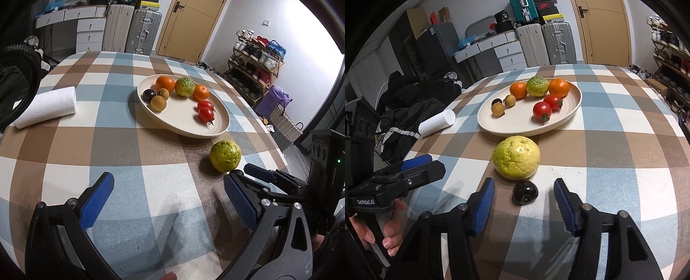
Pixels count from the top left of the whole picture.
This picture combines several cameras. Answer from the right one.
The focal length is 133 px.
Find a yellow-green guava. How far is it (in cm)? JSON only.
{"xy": [516, 158], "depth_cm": 13.2}
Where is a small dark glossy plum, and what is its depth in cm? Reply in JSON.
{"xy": [525, 192], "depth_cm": 12.7}
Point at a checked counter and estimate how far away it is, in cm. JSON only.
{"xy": [625, 150], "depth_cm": 14.3}
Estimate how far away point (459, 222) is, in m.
0.06
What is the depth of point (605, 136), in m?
0.17
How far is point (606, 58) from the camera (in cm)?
173.8
